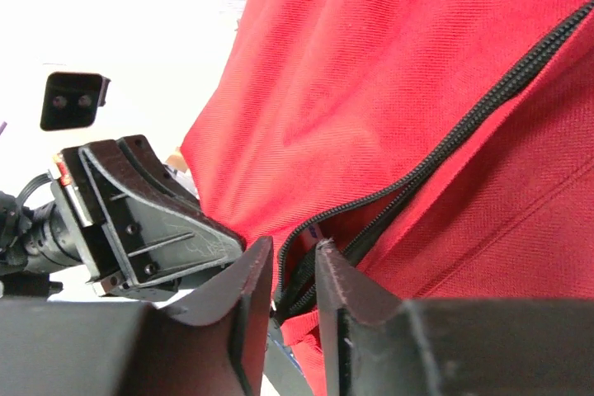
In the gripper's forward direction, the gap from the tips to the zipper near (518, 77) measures twenty-eight millimetres.
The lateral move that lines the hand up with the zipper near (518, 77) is seventy-eight millimetres right.
